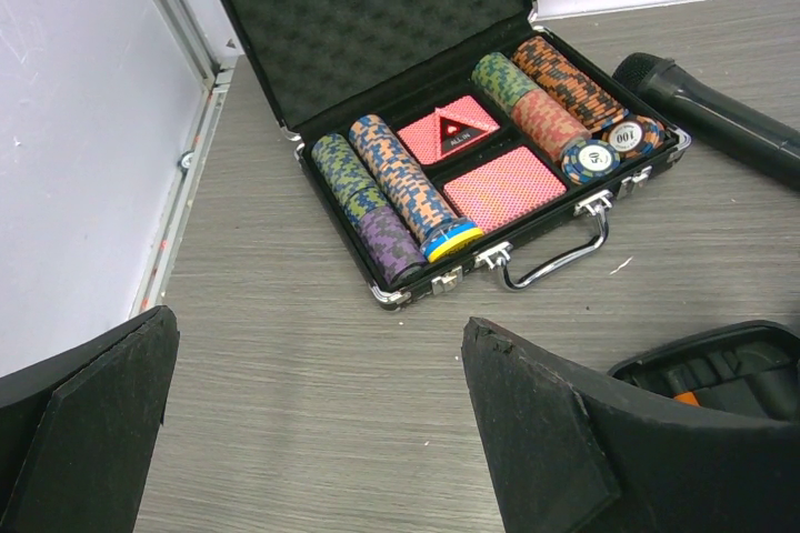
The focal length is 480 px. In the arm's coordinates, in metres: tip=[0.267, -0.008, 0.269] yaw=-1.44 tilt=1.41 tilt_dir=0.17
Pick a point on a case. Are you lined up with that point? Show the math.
Case: at (353, 58)
Spot straight below the gripper: (399, 460)
Gap right in the image ≈ -0.008 m
Gap up in the image ≈ 0.372 m
Image right, in the arm's axes = (cos(yaw), sin(yaw)) = (cos(-1.44), sin(-1.44)) = (0.130, -0.991)
Image up, in the arm's axes = (-sin(yaw), cos(yaw)) = (0.991, 0.130)
Move = gap right · image right + gap up · image up = -0.008 · (0.130, -0.991) + 0.372 · (0.991, 0.130) = (0.368, 0.056) m
Target = tip + move = (0.267, -0.008) + (0.368, 0.056) = (0.635, 0.048) m
Length of the move = √(0.368² + 0.056²) = 0.372 m
Lined up (within 0.02 m)? 0.372 ≥ 0.02, so no
